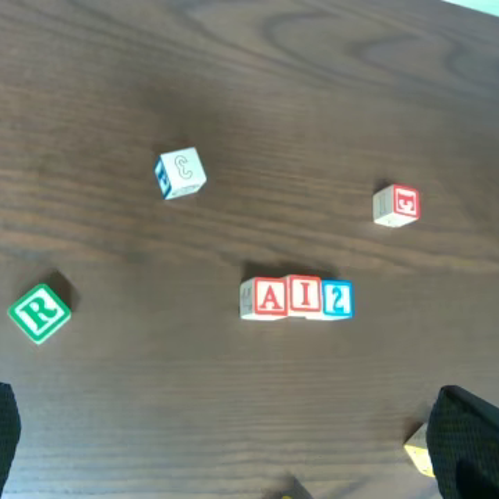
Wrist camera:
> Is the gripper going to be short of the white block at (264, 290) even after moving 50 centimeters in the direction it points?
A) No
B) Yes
A)
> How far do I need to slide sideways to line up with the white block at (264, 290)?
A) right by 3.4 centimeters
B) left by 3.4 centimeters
A)
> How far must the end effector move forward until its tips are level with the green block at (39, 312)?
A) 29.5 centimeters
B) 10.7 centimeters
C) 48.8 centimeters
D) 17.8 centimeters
D)
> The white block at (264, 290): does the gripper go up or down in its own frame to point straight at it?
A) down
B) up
A)
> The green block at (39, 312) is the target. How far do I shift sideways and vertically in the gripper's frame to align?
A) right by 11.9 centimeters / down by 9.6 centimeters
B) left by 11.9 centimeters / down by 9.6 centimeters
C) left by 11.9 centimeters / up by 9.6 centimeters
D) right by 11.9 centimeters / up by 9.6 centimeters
B)
